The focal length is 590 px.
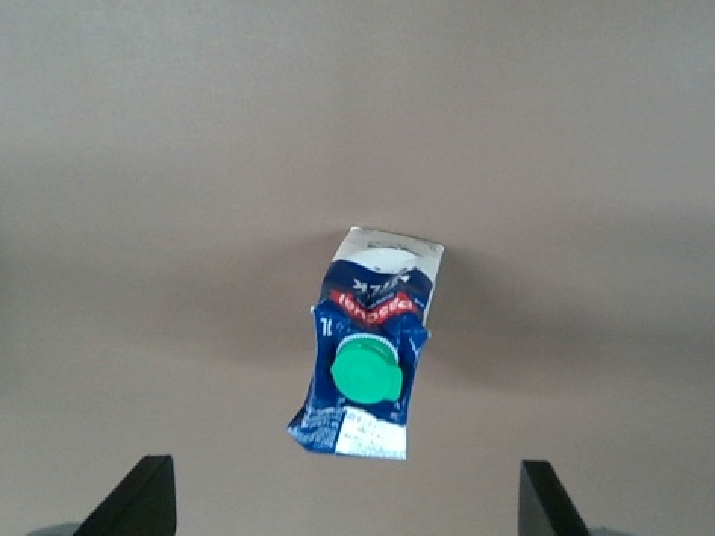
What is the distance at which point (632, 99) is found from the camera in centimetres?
40.9

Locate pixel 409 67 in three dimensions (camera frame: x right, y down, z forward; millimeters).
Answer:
(39, -148, 427)

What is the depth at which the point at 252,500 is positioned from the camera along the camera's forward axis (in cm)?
55.2

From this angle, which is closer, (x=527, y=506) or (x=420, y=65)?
(x=527, y=506)

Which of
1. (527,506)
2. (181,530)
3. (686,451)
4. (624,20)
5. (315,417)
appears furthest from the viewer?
(181,530)

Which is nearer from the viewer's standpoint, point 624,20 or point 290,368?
point 624,20

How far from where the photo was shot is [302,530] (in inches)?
21.77

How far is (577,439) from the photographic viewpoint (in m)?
0.49

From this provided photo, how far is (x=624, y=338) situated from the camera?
0.46m

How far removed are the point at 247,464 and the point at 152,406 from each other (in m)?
0.10

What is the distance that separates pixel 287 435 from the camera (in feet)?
1.73

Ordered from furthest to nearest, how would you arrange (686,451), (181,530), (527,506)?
(181,530) > (686,451) > (527,506)

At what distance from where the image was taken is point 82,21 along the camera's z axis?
0.46 meters

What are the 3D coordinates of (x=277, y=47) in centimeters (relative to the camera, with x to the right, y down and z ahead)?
(-5.9, -16.4, 43.8)

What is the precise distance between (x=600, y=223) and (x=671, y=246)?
5.7 cm

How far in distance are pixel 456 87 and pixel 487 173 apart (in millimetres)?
68

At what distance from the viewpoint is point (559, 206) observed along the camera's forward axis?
1.434ft

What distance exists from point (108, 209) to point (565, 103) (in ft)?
1.22

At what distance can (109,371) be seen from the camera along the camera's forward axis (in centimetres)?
53.7

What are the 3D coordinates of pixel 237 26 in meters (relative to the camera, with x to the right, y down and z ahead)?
(-0.089, -0.180, 0.439)

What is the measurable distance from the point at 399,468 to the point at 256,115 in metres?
0.32

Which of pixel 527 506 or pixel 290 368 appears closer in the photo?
pixel 527 506

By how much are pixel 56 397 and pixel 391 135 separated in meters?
0.39
